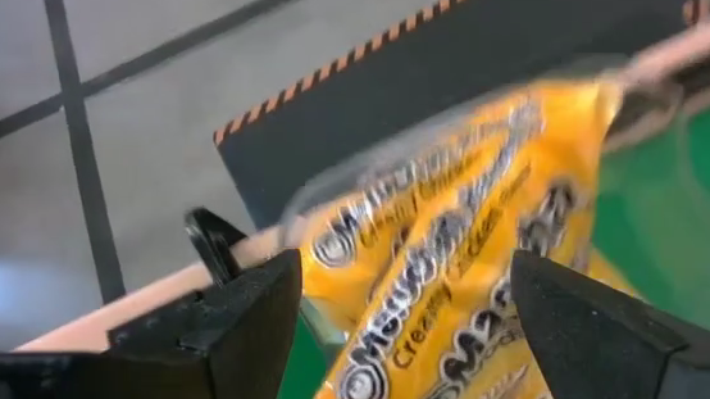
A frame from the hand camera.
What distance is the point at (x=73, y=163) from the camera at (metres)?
1.270

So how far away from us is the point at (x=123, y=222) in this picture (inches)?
47.3

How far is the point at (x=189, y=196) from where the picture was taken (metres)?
1.189

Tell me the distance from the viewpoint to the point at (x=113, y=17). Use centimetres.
150.0

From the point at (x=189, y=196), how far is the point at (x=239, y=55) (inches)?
19.4

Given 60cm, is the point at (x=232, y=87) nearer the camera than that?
no

